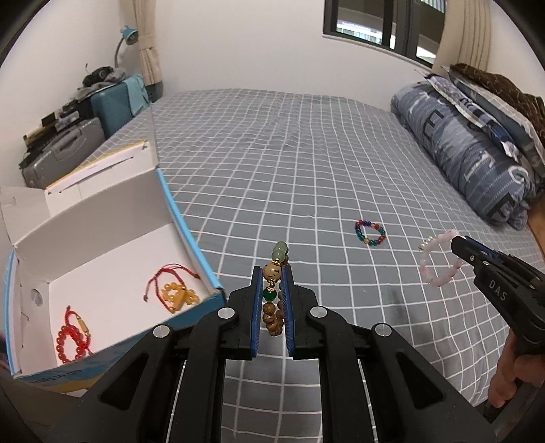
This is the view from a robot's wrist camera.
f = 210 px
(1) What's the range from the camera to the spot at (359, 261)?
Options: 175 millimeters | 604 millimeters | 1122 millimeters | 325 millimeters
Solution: 325 millimeters
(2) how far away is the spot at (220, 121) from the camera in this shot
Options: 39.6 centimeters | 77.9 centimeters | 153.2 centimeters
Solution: 77.9 centimeters
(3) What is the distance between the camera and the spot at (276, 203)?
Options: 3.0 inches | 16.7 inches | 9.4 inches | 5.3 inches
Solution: 16.7 inches
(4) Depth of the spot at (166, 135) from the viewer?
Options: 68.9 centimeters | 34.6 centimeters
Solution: 68.9 centimeters
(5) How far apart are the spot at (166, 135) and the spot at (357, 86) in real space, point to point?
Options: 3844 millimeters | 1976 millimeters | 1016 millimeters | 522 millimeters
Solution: 1016 millimeters
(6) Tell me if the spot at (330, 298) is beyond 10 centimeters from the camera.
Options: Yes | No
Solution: Yes
